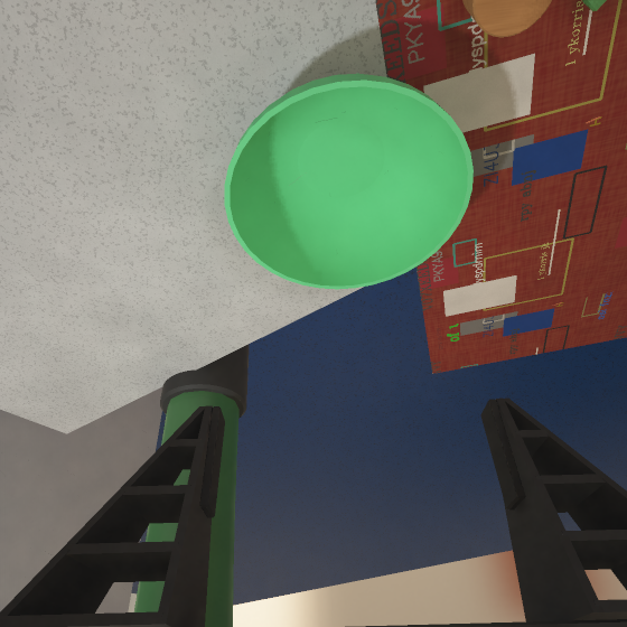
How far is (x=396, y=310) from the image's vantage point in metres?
1.487

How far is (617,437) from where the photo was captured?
7.643 feet

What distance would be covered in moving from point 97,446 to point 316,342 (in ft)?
2.368

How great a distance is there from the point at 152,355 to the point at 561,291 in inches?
14.95

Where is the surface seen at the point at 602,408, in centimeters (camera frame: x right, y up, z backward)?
(127.8, -41.8, -207.9)

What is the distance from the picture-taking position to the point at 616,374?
1863 millimetres

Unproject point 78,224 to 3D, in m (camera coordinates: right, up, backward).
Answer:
(-0.165, 0.062, -0.331)

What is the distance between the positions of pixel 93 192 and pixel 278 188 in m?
0.123

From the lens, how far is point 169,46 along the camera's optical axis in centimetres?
24.6

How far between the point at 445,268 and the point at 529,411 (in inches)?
76.27

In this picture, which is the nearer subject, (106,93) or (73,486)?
(106,93)

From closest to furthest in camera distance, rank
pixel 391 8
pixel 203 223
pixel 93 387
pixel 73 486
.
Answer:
pixel 391 8
pixel 203 223
pixel 93 387
pixel 73 486

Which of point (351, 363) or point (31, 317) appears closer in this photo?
point (31, 317)

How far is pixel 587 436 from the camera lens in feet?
7.545

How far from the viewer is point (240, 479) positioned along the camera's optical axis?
249.0 cm

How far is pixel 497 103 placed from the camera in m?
0.279

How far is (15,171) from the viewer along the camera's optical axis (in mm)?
297
